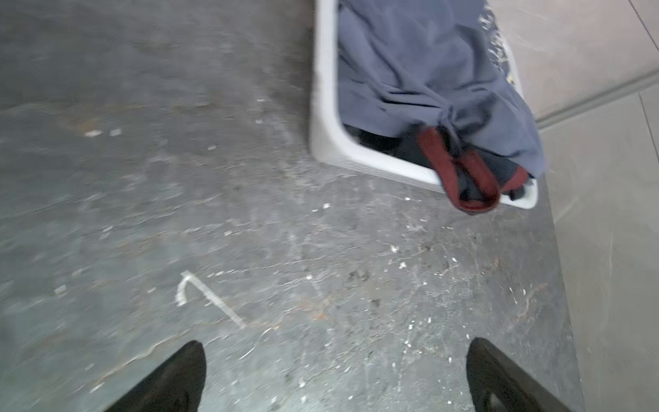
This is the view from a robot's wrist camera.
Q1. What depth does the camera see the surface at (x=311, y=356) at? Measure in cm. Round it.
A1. 28

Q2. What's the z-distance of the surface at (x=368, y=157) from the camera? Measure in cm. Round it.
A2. 24

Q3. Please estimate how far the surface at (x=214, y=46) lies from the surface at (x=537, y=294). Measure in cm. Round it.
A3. 68

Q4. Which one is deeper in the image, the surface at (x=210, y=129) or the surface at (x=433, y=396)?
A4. surface at (x=433, y=396)

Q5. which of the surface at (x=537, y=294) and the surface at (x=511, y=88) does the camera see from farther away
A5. surface at (x=537, y=294)

